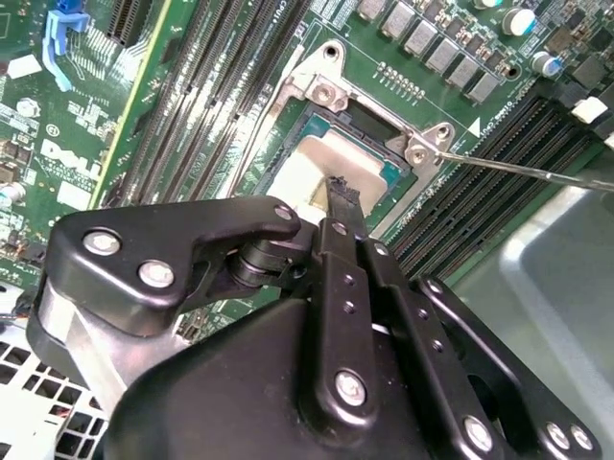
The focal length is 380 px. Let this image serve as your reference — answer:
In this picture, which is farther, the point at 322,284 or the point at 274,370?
the point at 322,284

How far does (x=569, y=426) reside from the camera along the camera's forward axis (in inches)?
3.46

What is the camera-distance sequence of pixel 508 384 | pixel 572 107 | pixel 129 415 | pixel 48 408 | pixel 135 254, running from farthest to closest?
pixel 48 408, pixel 572 107, pixel 508 384, pixel 135 254, pixel 129 415

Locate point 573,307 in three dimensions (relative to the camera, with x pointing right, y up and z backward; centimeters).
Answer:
(10.5, -3.1, -14.7)

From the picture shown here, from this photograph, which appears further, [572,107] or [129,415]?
[572,107]

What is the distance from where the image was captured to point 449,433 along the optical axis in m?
0.065

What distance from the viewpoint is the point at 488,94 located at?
141 millimetres

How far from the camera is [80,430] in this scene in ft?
0.737

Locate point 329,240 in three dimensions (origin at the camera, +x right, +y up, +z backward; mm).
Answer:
(7, -4, -116)

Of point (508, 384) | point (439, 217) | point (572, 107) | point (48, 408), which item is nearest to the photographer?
point (508, 384)

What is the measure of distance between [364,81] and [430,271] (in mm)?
101

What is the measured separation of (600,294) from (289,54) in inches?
5.80

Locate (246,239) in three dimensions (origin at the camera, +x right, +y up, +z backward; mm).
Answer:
(-16, -3, -102)

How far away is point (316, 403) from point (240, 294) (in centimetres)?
5.7

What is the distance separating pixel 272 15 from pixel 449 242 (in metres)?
0.126

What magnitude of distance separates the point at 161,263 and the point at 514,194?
6.15 inches

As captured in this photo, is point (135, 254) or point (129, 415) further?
point (135, 254)

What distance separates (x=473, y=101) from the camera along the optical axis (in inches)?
5.89

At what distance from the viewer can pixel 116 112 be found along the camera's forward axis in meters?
0.154

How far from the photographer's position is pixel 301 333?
80mm

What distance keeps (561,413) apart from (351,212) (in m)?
0.088

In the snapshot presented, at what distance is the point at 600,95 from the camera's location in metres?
0.143

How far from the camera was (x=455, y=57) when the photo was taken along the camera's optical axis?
13.5 cm
